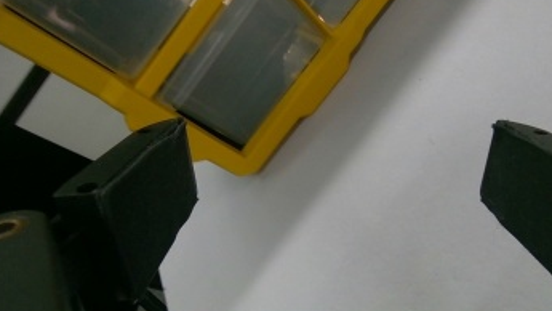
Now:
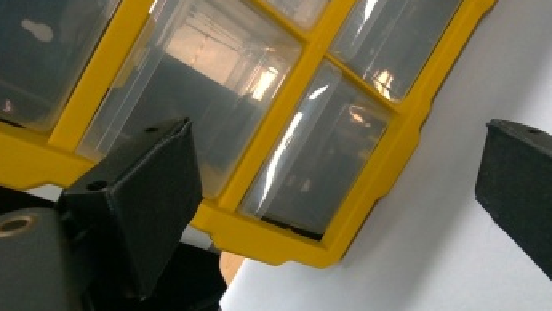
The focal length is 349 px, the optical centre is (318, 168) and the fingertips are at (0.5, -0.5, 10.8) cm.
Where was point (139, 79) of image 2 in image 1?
out of view
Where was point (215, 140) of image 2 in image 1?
[136, 17]
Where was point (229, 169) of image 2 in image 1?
[148, 54]
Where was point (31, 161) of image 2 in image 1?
out of view
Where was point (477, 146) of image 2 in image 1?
[405, 81]
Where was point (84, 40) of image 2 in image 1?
out of view
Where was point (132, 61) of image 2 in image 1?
out of view
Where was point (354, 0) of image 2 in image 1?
out of view
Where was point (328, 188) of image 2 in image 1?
[252, 100]
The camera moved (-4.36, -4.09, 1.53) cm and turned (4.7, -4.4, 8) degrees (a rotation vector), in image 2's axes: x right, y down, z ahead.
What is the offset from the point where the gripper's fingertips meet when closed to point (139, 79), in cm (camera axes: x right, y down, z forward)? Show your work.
In image 1: out of view, so can't triangulate
Depth by eye ≈ 18.2 cm
Right of the camera = (x − centre x) × depth / focal length = (139 − 318) × 18.2 / 349 = -9.3 cm
Down from the camera = (y − centre y) × depth / focal length = (79 − 168) × 18.2 / 349 = -4.6 cm
From the fingertips = (right, down, depth) − fingertips = (-9.3, -4.6, 18.2) − (0.5, -0.5, 10.8) = (-9.8, -4.1, 7.4) cm
If I closed now, would that point be between the fingertips? no
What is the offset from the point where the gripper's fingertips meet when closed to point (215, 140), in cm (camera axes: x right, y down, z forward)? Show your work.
In image 1: (136, 17)
Lens distortion: small
Without the rotation = (136, 17) rotated by (-4.7, 4.4, -8) degrees = (157, 78)
Parallax in y = 78 − 140 = -62 px
Pixels from centre = 78 − 168 = -90 px
Depth = (focal length × move down − pixels from centre × move ahead) / parallax = (349 × (-4.09) − (-90) × 1.53) / (-62) = (-1427.41 − (-137.7)) / (-62) = -1289.71 / (-62) = 20.8 cm
Right of the camera = (x − centre x) × depth / focal length = (215 − 318) × 20.8 / 349 = -6.1 cm
Down from the camera = (y − centre y) × depth / focal length = (140 − 168) × 20.8 / 349 = -1.7 cm
From the fingertips = (right, down, depth) − fingertips = (-6.1, -1.7, 20.8) − (0.5, -0.5, 10.8) = (-6.6, -1.2, 10.0) cm
If I closed now, would that point be between the fingertips? no
